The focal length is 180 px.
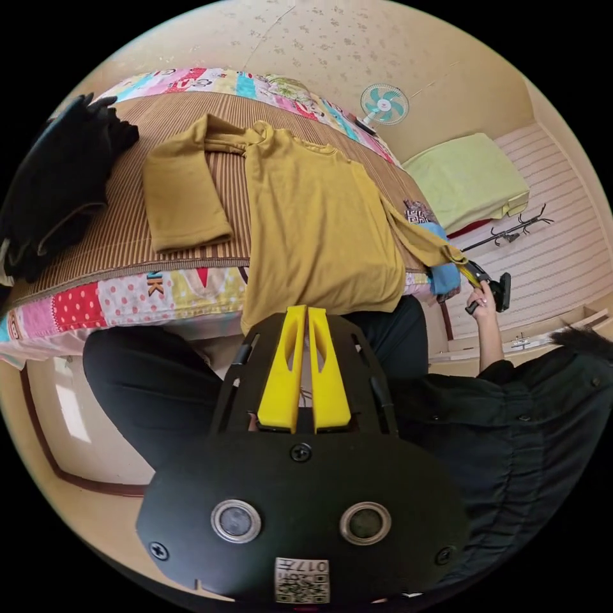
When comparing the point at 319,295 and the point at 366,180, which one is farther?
the point at 366,180

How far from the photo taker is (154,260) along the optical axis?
7.44 inches

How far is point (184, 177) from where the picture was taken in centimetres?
22.4

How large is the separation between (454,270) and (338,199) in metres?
0.687

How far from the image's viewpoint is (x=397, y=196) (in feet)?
2.380

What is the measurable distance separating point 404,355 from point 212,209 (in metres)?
0.576

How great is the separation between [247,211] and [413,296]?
0.582m

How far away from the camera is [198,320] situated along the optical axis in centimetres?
26.2

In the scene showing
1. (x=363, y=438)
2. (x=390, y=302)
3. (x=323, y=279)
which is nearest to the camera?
(x=363, y=438)

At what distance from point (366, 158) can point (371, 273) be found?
2.531ft

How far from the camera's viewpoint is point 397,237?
1.891ft

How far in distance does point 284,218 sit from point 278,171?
0.167m

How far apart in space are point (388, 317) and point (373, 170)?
0.716m

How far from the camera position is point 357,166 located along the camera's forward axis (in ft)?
1.767

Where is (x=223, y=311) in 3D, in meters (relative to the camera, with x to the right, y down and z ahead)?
(-0.137, -0.001, 0.268)

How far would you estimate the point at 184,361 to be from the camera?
0.840ft

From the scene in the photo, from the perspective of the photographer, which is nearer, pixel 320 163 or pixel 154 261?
pixel 154 261

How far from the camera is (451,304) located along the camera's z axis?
216.8cm

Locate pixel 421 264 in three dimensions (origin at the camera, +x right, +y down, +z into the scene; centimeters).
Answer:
(44.5, -18.8, 61.9)

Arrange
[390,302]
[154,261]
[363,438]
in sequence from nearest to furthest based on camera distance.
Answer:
[363,438]
[154,261]
[390,302]

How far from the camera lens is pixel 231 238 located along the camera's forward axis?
252 mm

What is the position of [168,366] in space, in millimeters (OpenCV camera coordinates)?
(-203, 78, 205)

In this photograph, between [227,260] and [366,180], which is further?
[366,180]
